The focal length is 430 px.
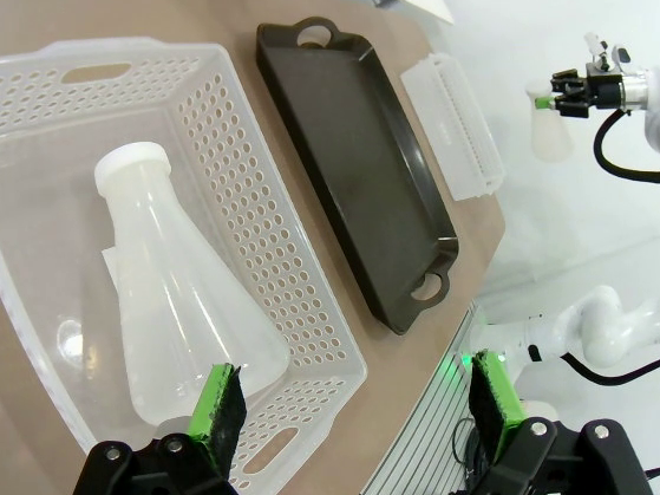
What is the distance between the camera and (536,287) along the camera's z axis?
1750 mm

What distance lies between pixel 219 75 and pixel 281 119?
0.159m

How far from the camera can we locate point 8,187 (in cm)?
21.7

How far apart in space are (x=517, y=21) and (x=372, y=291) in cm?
151.9

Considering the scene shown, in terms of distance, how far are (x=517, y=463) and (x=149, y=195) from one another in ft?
0.777

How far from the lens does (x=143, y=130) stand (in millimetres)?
311

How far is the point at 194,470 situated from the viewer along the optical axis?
8.6cm

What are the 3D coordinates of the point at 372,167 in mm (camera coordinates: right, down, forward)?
(58, -110, 575)

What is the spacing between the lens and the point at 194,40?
0.377 meters

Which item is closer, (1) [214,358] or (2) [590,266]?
(1) [214,358]

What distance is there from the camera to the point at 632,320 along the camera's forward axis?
0.773 m

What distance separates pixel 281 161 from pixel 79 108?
0.733 ft

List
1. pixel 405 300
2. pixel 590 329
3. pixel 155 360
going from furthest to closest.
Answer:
pixel 590 329 > pixel 405 300 > pixel 155 360

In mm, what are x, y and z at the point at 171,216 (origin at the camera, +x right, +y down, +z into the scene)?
(-97, -19, 250)

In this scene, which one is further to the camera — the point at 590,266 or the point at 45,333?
the point at 590,266

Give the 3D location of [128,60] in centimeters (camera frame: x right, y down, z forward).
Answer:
(-13.2, -12.1, 23.9)

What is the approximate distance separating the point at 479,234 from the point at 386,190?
382 mm

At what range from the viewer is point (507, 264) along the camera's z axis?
1793 millimetres

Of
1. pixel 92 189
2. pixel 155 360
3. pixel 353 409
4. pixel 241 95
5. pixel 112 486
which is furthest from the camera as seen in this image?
pixel 353 409

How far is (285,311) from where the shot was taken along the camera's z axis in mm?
344

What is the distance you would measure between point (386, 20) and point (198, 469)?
90.8 cm

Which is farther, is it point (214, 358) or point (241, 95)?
point (241, 95)

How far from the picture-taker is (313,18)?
1.638 ft
